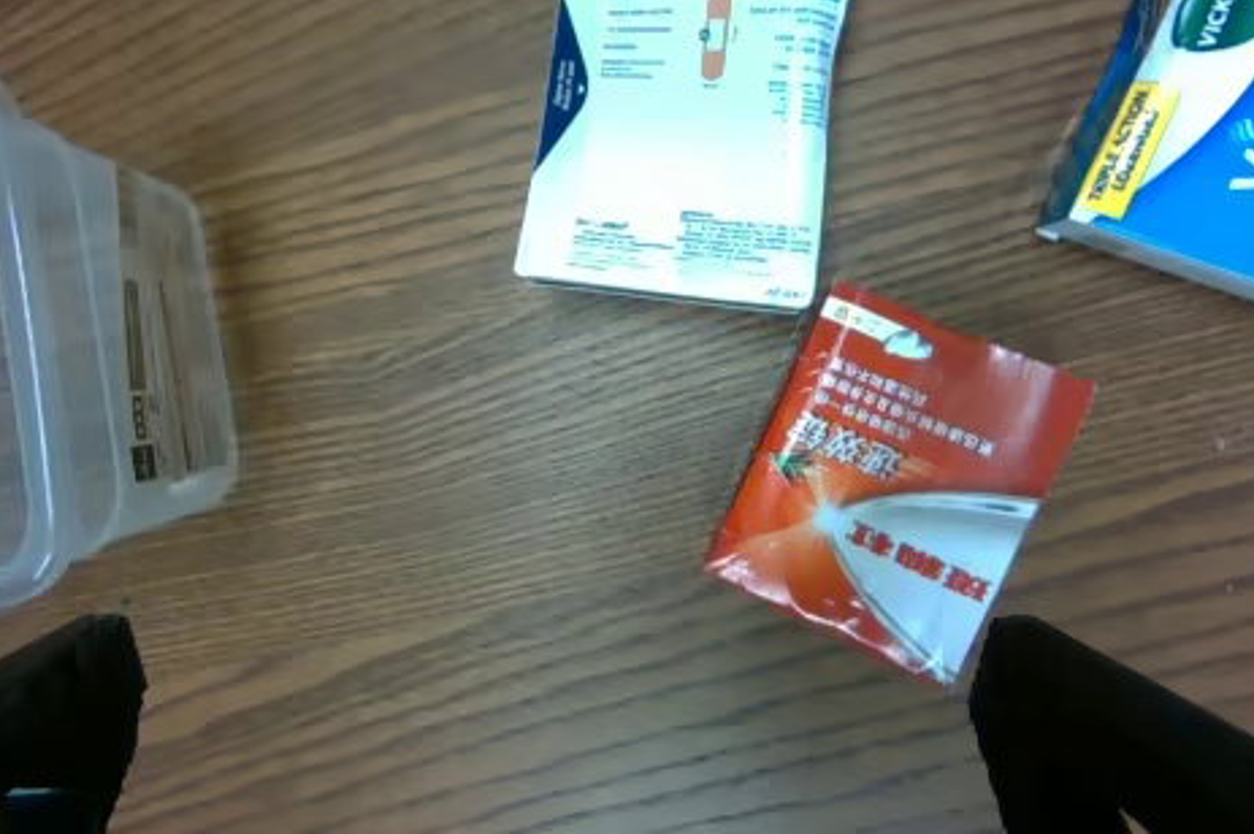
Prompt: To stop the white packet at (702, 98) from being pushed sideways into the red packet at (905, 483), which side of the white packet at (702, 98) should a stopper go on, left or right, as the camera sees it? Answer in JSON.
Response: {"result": "right"}

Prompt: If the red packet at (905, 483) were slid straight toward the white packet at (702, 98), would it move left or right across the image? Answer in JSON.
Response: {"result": "left"}

